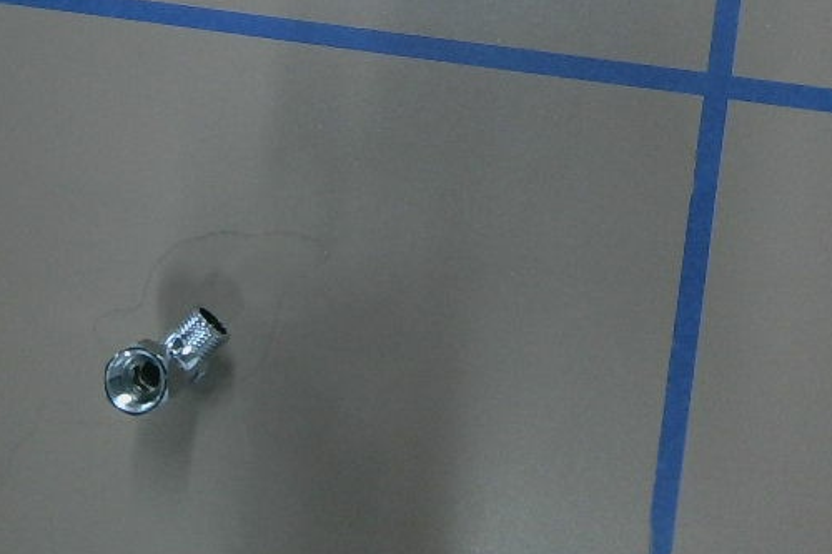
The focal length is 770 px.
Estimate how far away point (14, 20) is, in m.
0.357
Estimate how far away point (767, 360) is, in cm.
31.2
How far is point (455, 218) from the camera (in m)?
0.330
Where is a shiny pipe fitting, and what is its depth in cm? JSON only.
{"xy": [140, 371], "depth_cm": 29.5}
